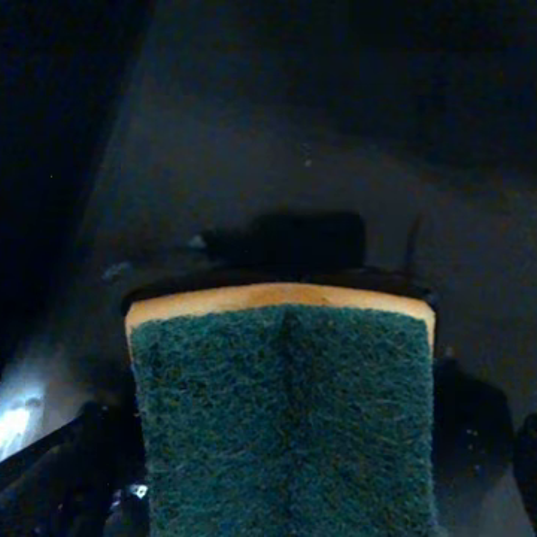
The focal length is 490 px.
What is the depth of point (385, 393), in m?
0.080
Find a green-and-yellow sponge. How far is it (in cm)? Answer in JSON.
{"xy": [284, 410], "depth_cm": 8.3}
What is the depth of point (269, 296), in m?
0.080
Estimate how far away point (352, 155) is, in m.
0.104
